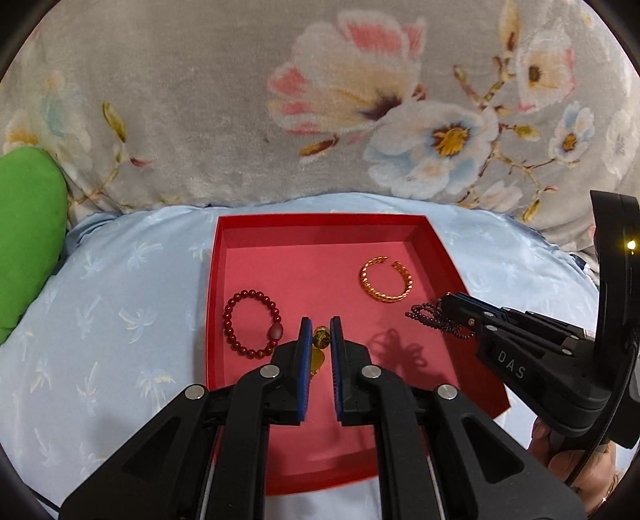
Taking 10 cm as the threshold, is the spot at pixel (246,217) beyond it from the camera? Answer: yes
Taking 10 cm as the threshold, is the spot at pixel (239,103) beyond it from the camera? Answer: yes
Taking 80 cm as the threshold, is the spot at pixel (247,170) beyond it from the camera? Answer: no
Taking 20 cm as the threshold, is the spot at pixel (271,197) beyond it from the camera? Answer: yes
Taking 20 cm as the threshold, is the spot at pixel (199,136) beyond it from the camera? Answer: yes
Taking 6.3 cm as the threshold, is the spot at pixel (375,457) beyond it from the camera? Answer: yes
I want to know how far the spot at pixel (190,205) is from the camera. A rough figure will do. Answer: 35 cm
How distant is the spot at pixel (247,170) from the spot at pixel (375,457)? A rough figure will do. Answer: 37 cm
